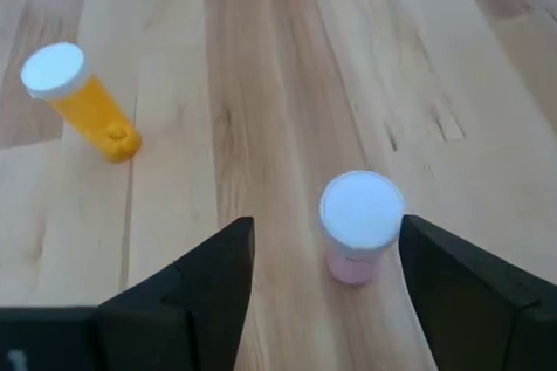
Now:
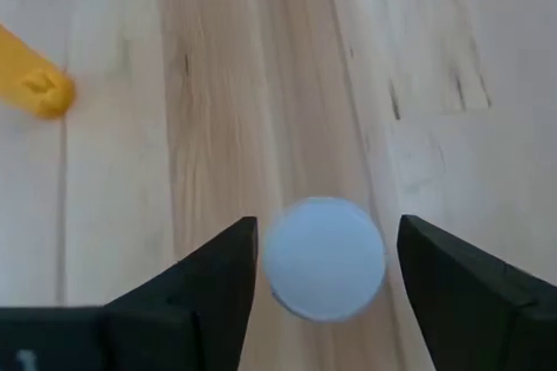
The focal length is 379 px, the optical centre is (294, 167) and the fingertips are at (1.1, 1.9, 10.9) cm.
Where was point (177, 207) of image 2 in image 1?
[223, 223]
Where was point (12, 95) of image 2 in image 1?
[98, 141]
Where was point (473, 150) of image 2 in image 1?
[456, 169]
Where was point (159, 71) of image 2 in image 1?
[207, 124]
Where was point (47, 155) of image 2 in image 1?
[117, 188]
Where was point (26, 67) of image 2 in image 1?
[110, 120]
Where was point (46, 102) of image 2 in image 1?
[122, 146]
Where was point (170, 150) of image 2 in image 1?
[216, 181]
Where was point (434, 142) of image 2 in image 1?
[425, 165]
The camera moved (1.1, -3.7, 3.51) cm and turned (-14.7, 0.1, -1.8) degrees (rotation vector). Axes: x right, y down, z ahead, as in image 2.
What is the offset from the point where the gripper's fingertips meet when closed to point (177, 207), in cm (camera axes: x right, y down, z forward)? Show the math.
Match in image 1: (223, 223)
Lens distortion: small
Without the rotation = (223, 223) rotated by (14.7, -0.1, 1.8) degrees = (222, 123)
Shift in y = 123 − 207 = -84 px
Pixels from centre = 123 − 167 = -44 px
Depth = (focal length × move down − pixels from centre × move ahead) ÷ shift = (379 × (-3.7) − (-44) × 3.51) ÷ (-84) = (-1402.3 − (-154.44)) ÷ (-84) = -1247.86 ÷ (-84) = 14.9 cm
Right of the camera = (x − centre x) × depth ÷ focal length = (177 − 294) × 14.9 ÷ 379 = -4.6 cm
Down from the camera = (y − centre y) × depth ÷ focal length = (207 − 167) × 14.9 ÷ 379 = 1.6 cm
From the fingertips = (right, down, depth) − fingertips = (-4.6, 1.6, 14.9) − (1.1, 1.9, 10.9) = (-5.7, -0.3, 4.0) cm
Between the fingers? no
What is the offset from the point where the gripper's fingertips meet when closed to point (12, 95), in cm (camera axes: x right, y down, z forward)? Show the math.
Match in image 1: (98, 141)
Lens distortion: small
Without the rotation = (98, 141) rotated by (14.7, -0.1, 1.8) degrees = (89, 33)
Shift in x = 89 − 12 = 77 px
Pixels from centre = 89 − 294 = -205 px
Depth = (focal length × move right − pixels from centre × move ahead) ÷ shift = (379 × 1.1 − (-205) × 3.51) ÷ 77 = (416.9 − (-719.55)) ÷ 77 = 1136.45 ÷ 77 = 14.8 cm
Right of the camera ≈ -11.2 cm
Down from the camera ≈ -2.9 cm
From the fingertips = (right, down, depth) − fingertips = (-11.2, -2.9, 14.8) − (1.1, 1.9, 10.9) = (-12.3, -4.8, 3.9) cm
Between the fingers? no
